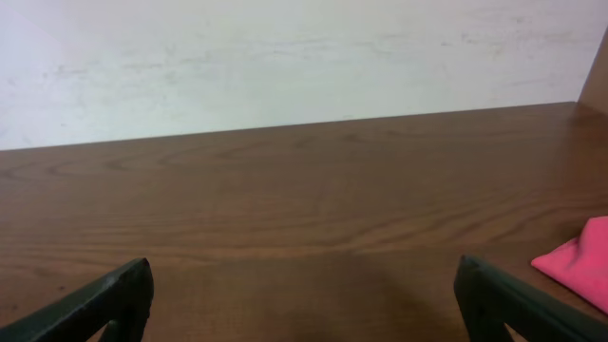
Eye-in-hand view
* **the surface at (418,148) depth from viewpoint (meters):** 0.493
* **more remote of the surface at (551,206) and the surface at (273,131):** surface at (273,131)
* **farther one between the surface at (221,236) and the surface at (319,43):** surface at (319,43)
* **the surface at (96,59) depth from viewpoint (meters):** 0.542
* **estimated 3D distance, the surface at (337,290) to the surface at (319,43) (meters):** 0.414
